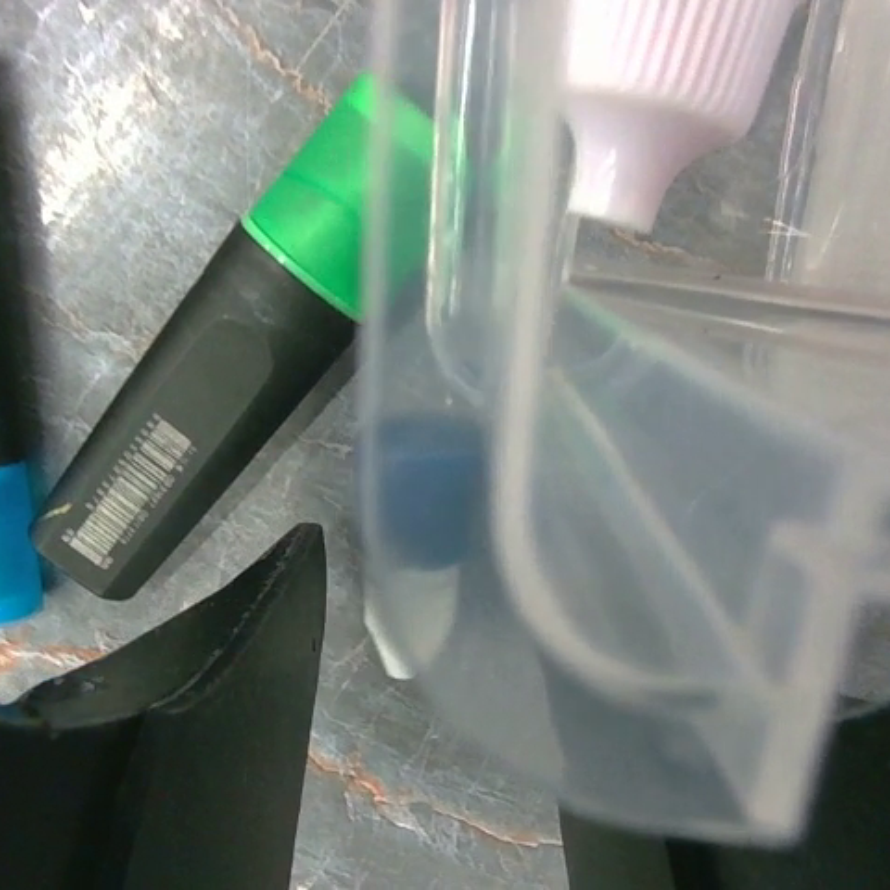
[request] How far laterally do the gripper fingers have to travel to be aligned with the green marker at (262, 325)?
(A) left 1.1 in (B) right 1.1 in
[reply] A
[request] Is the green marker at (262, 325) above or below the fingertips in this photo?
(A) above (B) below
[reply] A
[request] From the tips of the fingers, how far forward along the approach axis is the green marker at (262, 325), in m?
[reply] 0.019 m
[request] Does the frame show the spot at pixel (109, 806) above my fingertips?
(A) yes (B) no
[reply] B
